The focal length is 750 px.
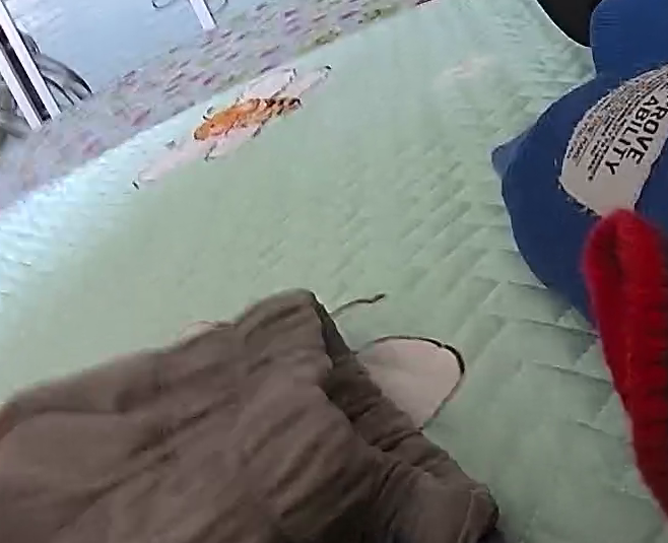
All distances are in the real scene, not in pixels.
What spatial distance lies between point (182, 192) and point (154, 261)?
10.6 cm

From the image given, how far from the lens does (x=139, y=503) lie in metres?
0.160

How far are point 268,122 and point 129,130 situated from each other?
38.2 centimetres

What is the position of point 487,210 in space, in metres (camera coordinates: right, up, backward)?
(0.062, 0.025, -0.306)

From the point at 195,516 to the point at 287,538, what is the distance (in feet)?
0.067

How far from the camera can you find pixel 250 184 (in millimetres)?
471

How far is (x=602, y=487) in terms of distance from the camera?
171 mm

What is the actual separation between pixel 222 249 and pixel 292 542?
0.902 ft

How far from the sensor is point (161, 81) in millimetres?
1120

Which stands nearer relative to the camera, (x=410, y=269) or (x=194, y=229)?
(x=410, y=269)

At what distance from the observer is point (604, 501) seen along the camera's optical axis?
168 mm

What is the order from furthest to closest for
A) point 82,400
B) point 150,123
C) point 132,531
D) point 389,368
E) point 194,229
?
1. point 150,123
2. point 194,229
3. point 389,368
4. point 82,400
5. point 132,531

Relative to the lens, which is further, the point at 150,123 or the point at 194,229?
the point at 150,123

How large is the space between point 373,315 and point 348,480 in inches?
5.35

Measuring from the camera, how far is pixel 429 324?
261 millimetres

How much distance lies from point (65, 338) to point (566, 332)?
29.1 centimetres

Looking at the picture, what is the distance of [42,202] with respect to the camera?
76.8 centimetres

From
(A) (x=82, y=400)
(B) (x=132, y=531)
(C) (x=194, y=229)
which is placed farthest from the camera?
(C) (x=194, y=229)

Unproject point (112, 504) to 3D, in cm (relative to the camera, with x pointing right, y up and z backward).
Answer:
(-5.2, -5.2, -16.5)

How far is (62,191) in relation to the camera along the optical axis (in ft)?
2.478

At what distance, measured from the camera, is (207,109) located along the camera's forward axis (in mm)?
727

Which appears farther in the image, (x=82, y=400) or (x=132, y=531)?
(x=82, y=400)

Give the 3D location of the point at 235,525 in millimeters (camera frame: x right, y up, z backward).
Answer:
(-20, -49, -143)
